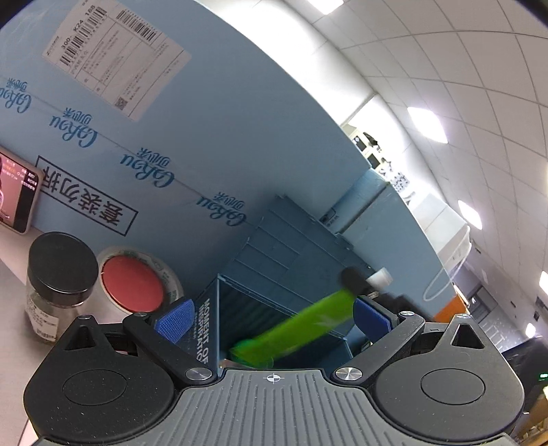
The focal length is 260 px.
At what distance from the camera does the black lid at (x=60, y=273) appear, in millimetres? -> 126
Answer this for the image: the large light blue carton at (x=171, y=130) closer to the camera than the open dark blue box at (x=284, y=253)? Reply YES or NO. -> YES.
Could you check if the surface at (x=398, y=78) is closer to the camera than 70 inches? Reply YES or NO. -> NO.
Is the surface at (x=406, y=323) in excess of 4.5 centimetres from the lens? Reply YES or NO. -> YES.
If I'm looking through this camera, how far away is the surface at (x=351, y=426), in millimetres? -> 42
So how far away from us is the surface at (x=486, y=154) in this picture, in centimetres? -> 221.6
